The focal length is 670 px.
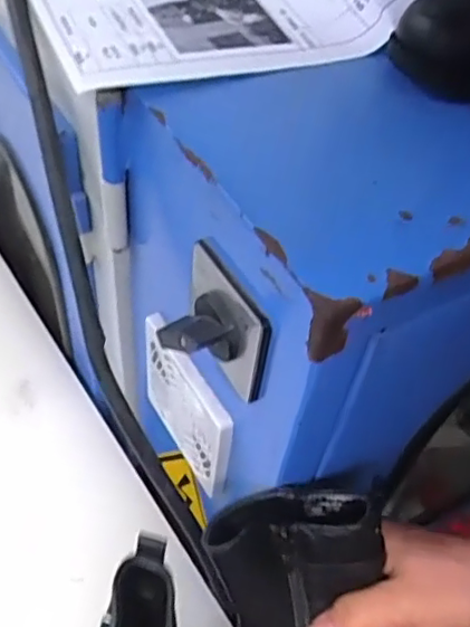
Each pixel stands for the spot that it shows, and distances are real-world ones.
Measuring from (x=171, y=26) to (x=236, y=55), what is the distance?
4.7cm

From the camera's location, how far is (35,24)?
392mm

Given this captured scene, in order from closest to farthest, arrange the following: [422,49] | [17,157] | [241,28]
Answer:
[422,49], [241,28], [17,157]

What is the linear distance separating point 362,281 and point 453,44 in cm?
15.8

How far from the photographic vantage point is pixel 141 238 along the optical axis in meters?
0.43

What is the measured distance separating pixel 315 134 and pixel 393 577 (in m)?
0.24

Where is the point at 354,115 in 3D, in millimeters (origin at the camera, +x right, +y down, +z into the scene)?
(62, -103, 367)

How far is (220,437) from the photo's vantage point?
38.7 centimetres

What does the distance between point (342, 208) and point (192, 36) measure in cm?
13.0

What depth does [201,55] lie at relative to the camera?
35.5 cm

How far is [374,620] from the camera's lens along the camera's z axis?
1.146ft

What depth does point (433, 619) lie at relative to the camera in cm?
34.4

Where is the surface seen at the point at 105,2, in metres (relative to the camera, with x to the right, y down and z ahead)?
(-0.074, -0.176, 0.394)

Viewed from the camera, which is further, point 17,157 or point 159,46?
point 17,157

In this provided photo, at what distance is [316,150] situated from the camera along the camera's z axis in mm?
387

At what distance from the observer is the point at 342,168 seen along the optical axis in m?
0.39

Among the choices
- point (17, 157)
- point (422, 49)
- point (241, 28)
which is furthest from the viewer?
point (17, 157)

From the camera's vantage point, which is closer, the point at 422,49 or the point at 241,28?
the point at 422,49

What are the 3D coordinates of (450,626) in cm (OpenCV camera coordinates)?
(11.2, 16.3, 34.6)

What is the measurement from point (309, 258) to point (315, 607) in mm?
218

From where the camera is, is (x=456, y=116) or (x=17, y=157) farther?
(x=17, y=157)

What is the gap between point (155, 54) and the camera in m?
0.36

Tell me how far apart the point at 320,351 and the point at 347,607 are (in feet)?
0.56
